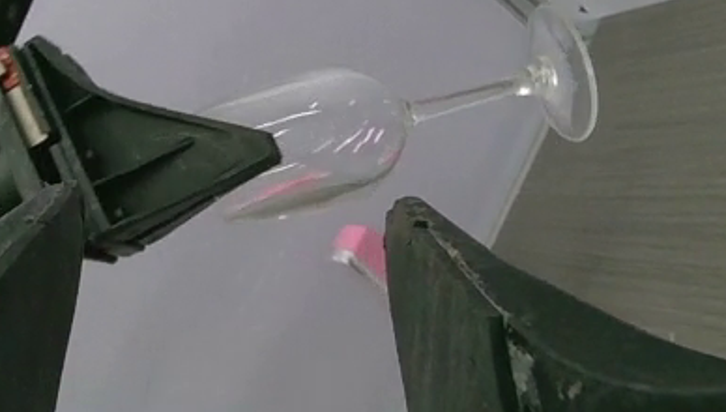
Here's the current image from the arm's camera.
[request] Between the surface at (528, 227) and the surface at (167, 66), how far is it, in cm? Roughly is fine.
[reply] About 40 cm.
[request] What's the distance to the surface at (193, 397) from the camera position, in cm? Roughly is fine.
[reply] About 79 cm.
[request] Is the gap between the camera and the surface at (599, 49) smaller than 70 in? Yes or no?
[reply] Yes.
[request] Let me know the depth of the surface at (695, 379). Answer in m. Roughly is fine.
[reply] About 0.07 m.
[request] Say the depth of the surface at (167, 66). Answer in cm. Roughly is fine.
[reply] About 77 cm.
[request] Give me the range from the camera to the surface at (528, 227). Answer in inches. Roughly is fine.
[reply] About 33 in.
